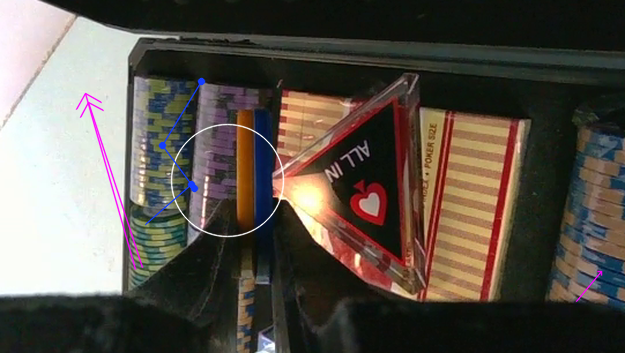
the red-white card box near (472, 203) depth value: 15.9 cm
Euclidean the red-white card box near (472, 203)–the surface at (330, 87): 6.9 cm
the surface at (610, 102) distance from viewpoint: 13.9 cm
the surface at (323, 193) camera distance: 18.7 cm
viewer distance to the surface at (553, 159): 15.2 cm
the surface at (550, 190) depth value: 15.4 cm
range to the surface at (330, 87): 19.3 cm
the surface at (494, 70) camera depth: 15.7 cm
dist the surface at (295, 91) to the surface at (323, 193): 4.2 cm
